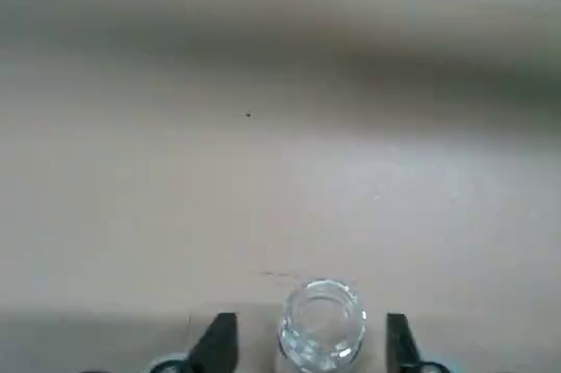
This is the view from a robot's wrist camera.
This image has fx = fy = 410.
[request] how much do i slide the jaws over and up or down so they're lined up on the sample vial located at (323, 323)
Use metres.
[reply] 0.004 meters right / 0.005 meters up
